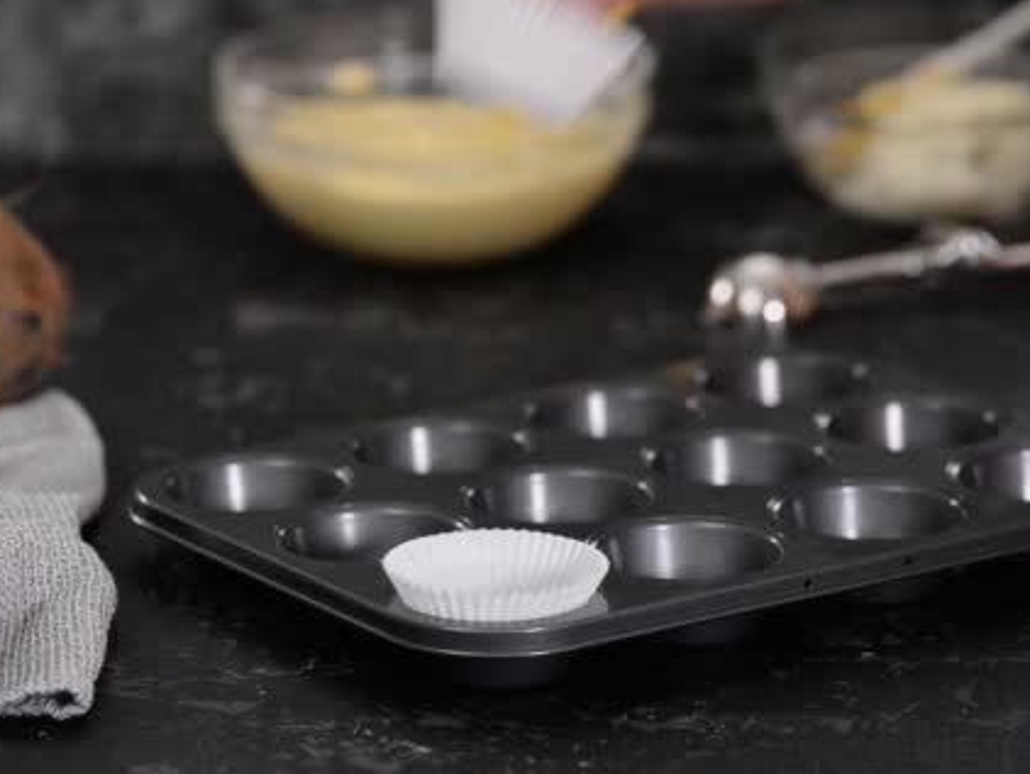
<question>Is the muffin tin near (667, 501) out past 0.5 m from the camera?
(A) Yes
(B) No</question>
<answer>A</answer>
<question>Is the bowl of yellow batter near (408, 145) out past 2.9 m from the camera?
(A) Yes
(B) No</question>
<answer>B</answer>
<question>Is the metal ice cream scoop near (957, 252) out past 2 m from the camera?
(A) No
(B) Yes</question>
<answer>A</answer>
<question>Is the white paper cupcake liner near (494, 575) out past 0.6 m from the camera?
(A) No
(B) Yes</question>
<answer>B</answer>
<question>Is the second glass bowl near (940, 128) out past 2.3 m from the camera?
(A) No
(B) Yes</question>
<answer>A</answer>
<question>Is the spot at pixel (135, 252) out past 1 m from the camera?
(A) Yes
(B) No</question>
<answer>A</answer>
